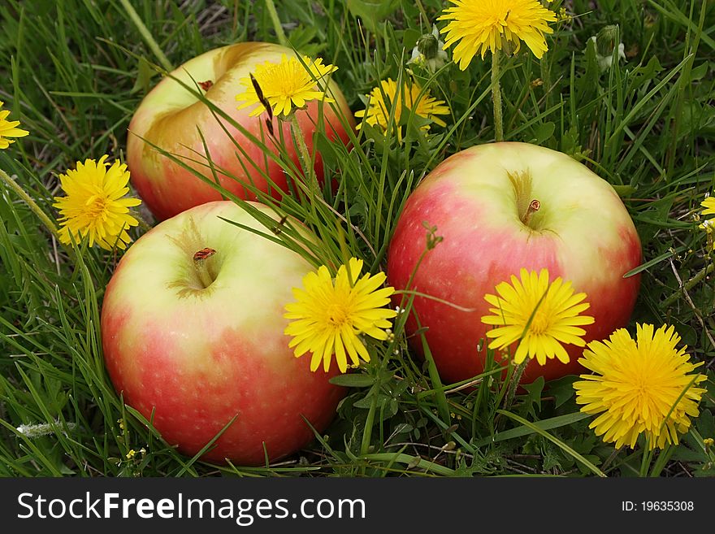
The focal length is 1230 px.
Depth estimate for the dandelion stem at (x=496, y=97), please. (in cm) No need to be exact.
41 centimeters
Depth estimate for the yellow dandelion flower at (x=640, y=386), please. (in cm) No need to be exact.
35 centimeters
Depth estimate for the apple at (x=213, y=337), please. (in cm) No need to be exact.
38 centimeters
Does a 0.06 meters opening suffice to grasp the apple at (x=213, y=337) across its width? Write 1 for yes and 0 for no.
0
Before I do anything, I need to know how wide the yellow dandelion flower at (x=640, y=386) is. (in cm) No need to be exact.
4 centimeters
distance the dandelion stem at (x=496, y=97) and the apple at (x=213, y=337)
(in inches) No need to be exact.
5 inches
